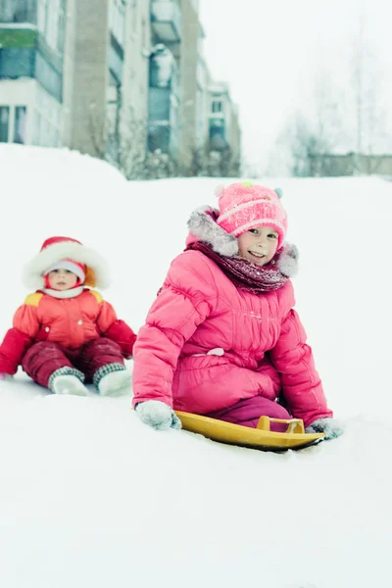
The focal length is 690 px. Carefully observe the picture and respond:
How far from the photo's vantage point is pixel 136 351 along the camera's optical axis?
227cm

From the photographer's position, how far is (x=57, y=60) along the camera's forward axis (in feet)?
56.5

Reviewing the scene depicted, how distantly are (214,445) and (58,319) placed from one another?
77.3 inches

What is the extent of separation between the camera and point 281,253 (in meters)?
2.58

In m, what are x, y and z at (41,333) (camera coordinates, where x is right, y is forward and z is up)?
(-0.86, 3.82, -0.22)

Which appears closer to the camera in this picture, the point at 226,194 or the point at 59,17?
the point at 226,194

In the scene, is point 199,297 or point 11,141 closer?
point 199,297

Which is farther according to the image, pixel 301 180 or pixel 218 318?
pixel 301 180

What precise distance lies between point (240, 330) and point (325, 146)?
2313 cm

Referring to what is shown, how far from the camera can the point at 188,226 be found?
8.29ft

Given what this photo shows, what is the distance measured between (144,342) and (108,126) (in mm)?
18726

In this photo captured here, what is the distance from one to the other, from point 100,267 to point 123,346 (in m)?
0.51

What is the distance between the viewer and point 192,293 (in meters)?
2.34

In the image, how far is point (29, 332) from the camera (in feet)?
12.4

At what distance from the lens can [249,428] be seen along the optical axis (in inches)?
82.0

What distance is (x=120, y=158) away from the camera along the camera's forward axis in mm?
18984

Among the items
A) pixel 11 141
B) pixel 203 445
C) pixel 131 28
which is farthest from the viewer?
pixel 131 28

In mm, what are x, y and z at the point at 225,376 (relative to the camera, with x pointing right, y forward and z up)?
(102, 2350, -283)

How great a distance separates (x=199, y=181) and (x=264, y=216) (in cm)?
820

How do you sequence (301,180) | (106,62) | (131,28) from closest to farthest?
(301,180) < (106,62) < (131,28)

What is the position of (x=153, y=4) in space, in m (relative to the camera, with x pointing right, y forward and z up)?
(-1.66, 26.81, 11.29)

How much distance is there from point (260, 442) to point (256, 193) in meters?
0.92

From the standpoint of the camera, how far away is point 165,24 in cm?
2748
